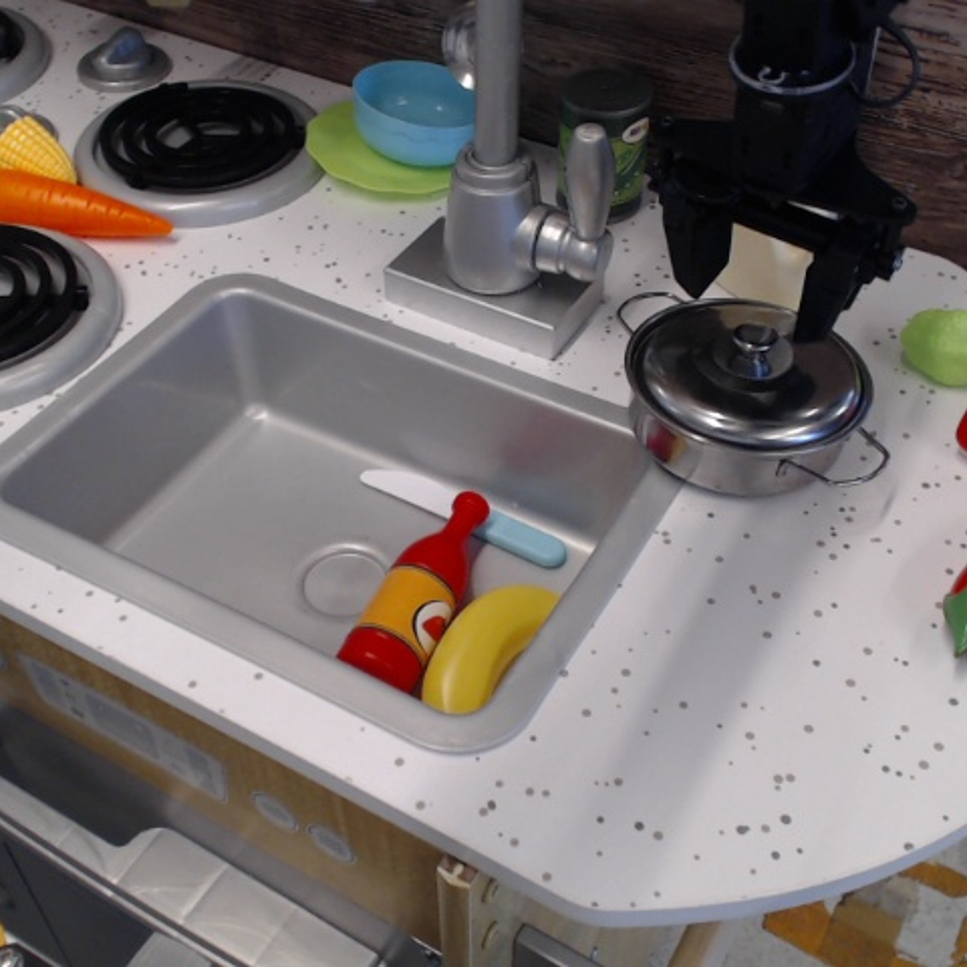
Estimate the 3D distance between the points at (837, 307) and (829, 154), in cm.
5.5
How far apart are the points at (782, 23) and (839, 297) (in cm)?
10.3
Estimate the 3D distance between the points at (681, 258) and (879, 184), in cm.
8.3
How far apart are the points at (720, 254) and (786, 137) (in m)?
0.090
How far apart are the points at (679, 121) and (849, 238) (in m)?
0.079
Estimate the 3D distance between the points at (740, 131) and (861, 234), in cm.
5.6
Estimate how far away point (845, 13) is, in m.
0.382
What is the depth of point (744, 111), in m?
0.417
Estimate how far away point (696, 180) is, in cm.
45.9
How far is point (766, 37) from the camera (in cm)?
39.1
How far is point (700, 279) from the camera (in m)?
0.493
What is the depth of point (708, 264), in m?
0.494
